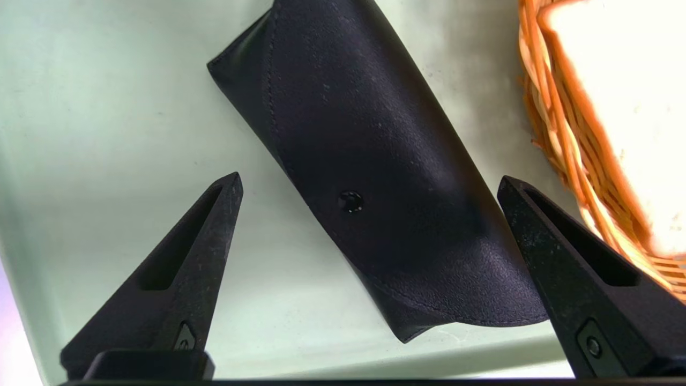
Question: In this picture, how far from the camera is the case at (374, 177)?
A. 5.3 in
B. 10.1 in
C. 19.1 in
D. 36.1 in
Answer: A. 5.3 in

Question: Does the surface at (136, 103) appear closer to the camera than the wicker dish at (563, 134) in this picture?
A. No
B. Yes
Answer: A. No

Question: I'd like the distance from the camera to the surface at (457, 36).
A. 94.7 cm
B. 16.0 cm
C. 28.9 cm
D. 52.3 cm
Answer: B. 16.0 cm

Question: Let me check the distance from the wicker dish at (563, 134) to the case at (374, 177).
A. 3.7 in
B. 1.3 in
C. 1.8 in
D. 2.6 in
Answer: D. 2.6 in

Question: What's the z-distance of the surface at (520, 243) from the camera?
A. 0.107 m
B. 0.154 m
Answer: A. 0.107 m

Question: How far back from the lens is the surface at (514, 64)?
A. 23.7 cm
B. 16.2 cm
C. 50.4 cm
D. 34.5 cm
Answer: B. 16.2 cm

